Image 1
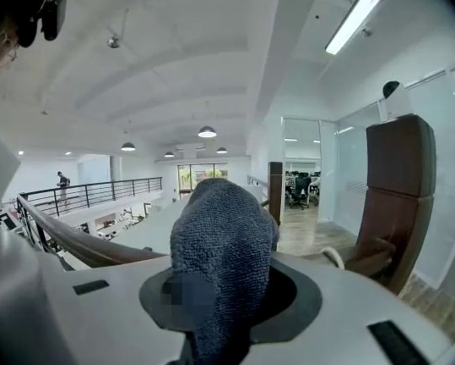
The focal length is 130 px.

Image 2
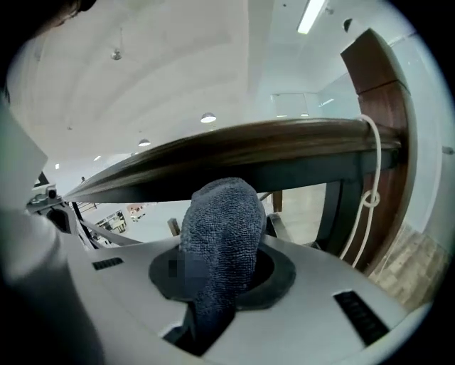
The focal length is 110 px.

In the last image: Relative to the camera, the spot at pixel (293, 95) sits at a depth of 6.4 feet.
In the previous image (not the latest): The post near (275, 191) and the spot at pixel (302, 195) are 8.9 feet apart.
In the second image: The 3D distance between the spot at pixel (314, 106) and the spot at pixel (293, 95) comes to 2.0 feet.
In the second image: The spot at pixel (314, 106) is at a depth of 6.2 feet.
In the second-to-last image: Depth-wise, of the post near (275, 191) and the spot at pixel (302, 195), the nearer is the post near (275, 191).
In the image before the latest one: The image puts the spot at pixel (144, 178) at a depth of 21.7 feet.
